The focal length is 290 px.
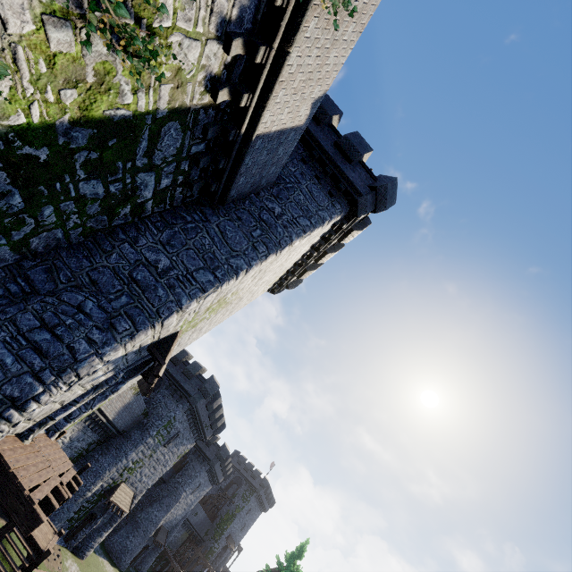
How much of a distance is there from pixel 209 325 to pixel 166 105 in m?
11.5

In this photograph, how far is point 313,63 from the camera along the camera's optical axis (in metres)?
6.91

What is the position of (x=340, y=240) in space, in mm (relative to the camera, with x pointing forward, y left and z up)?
(16656, -3201, 2629)

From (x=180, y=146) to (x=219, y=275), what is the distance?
3722mm

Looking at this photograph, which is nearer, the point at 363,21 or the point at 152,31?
the point at 152,31

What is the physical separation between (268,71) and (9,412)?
29.3 ft

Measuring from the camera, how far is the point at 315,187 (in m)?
13.0

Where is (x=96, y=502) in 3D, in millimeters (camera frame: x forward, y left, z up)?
(25562, 16895, -19372)

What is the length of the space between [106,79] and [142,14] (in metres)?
1.11

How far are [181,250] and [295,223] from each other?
4661 millimetres

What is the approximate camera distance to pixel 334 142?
553 inches

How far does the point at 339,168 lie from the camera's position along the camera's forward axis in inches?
533

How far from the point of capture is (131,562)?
38719mm

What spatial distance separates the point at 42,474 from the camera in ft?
24.7

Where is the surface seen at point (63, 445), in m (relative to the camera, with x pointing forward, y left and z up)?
(20.45, 15.88, -11.41)

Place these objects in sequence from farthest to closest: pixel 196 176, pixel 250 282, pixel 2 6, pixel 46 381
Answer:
pixel 250 282, pixel 196 176, pixel 46 381, pixel 2 6

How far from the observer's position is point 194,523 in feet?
169

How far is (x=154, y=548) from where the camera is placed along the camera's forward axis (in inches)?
1635

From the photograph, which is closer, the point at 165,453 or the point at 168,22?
the point at 168,22

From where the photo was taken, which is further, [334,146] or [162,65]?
[334,146]

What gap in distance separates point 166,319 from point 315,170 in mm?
9655

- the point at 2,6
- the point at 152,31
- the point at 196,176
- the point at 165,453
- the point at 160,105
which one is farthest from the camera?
the point at 165,453

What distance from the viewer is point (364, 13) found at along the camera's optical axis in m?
6.61
